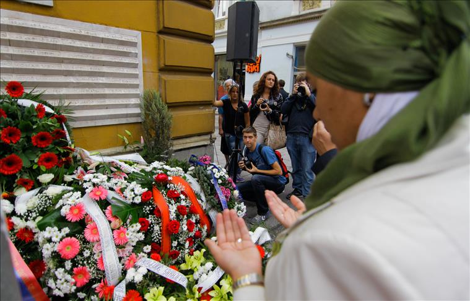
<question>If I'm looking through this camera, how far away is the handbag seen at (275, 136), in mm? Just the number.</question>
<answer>3587</answer>
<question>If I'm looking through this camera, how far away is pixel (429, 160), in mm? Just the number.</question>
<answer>700</answer>
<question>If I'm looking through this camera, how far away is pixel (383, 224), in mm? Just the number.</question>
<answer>664</answer>
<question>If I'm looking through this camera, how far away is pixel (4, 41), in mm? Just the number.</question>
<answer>2070</answer>
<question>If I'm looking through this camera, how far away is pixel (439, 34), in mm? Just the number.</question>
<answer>696</answer>
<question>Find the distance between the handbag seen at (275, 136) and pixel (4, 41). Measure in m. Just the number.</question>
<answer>2.508</answer>
